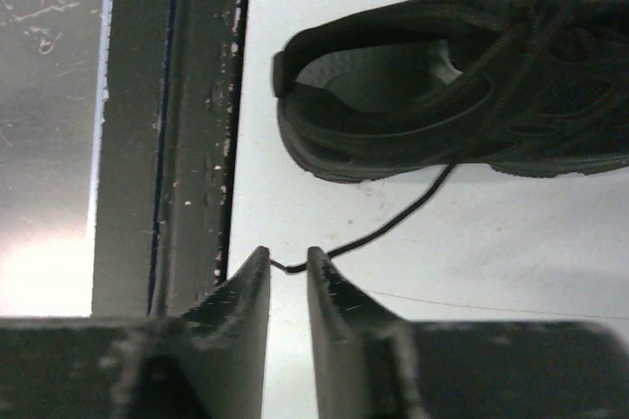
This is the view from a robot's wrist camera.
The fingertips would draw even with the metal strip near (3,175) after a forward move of 0.171 m.
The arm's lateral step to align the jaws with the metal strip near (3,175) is 0.272 m to the left.
